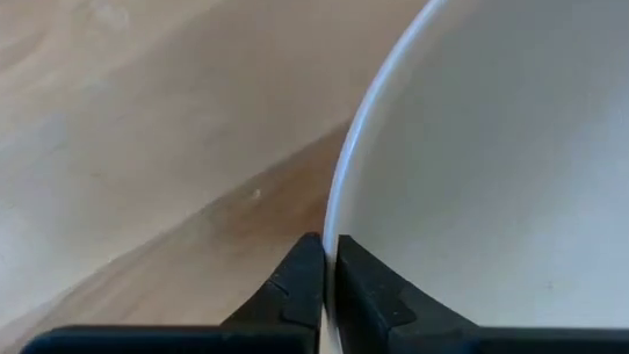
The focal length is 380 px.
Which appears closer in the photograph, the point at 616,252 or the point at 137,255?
the point at 137,255

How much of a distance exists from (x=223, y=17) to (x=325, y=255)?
6.5 cm

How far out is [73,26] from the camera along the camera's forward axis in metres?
0.091

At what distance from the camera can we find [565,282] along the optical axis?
0.130 m

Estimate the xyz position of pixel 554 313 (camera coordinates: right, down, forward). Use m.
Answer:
(0.083, 0.048, 0.132)

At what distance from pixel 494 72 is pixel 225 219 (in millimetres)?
87

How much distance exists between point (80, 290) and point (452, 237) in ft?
0.376

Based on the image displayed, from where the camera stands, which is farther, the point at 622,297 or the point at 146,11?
the point at 622,297

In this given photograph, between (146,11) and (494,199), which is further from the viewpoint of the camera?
(494,199)

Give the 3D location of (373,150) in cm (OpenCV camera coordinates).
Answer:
(1.5, -0.7, 10.1)

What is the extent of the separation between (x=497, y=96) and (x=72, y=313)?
142 millimetres

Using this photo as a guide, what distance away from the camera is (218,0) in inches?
3.71

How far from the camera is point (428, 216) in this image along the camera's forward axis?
114 mm

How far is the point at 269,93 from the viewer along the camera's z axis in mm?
102

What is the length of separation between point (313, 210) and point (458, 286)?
0.175 ft

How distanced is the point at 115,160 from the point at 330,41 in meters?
0.067

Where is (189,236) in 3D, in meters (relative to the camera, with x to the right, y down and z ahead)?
(-0.037, 0.018, 0.109)

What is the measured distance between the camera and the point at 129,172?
0.102 meters

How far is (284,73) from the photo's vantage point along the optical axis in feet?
0.332

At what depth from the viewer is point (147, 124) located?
0.099 meters

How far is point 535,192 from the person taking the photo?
12.2cm
